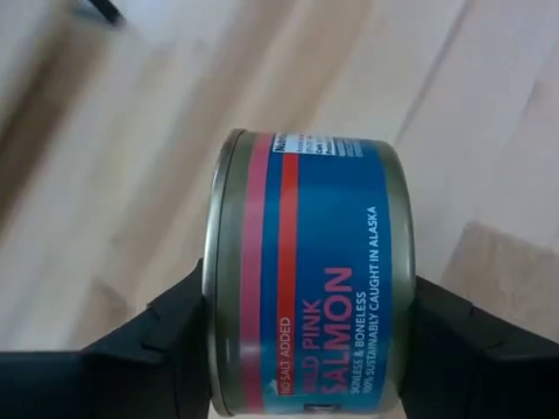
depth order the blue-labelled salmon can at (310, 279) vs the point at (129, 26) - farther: point at (129, 26)
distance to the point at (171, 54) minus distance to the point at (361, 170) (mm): 147
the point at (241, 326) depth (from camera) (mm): 79
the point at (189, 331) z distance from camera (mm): 67
